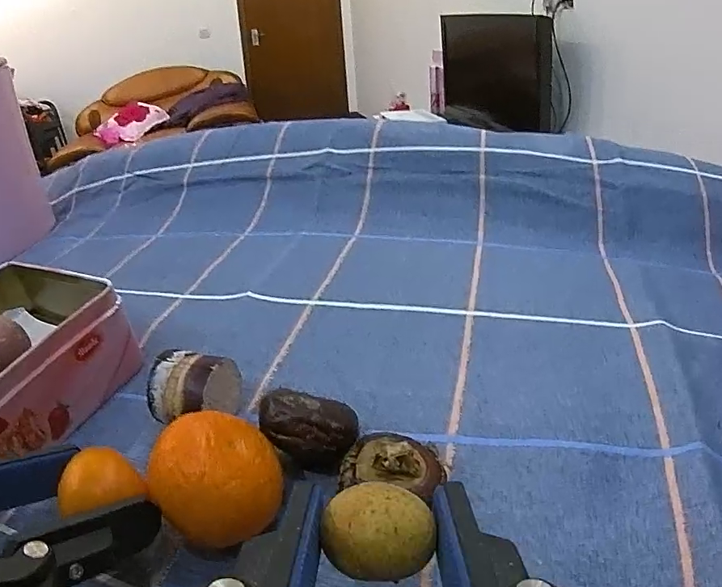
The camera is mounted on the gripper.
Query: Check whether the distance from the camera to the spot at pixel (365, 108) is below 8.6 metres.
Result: yes
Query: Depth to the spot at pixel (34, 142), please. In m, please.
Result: The camera is 3.15 metres from the spot at pixel (34, 142).
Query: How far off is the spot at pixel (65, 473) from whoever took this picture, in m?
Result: Close to 0.14 metres.
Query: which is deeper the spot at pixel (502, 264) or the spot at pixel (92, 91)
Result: My answer is the spot at pixel (92, 91).
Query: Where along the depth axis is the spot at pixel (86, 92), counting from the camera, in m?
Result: The depth is 3.53 metres.
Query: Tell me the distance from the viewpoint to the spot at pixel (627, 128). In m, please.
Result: It's roughly 1.25 metres from the lens.
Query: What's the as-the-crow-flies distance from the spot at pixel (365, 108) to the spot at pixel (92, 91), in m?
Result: I get 2.36 metres.
